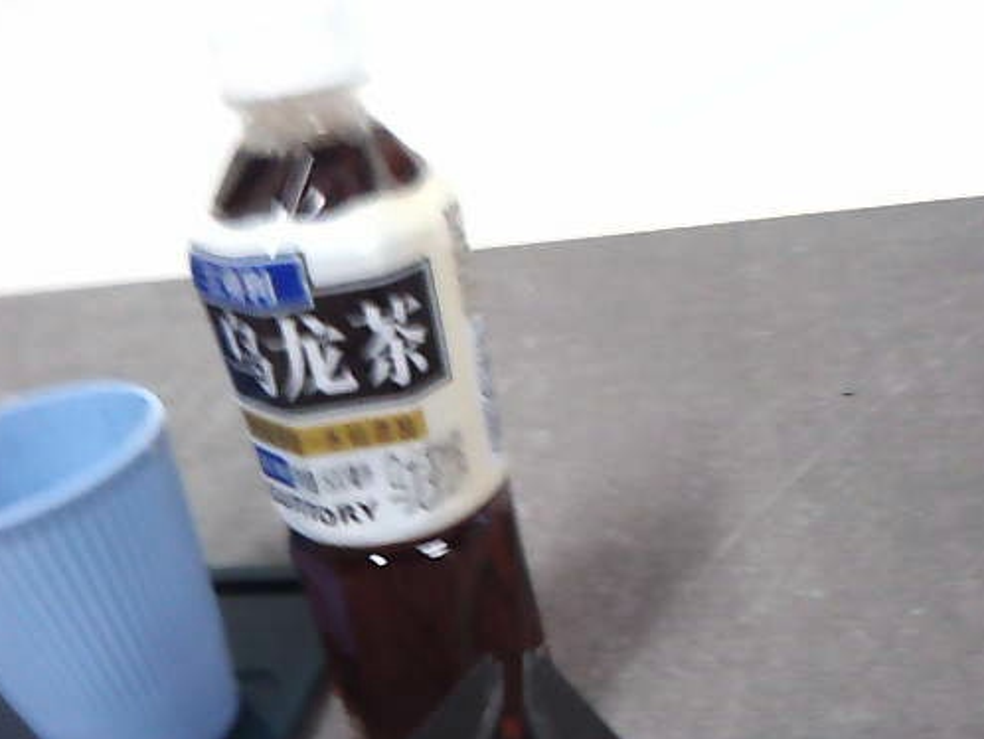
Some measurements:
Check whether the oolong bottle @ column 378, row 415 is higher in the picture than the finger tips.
yes
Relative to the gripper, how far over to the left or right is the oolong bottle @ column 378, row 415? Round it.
left: 1 in
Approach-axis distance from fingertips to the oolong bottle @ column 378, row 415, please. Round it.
approx. 3 in
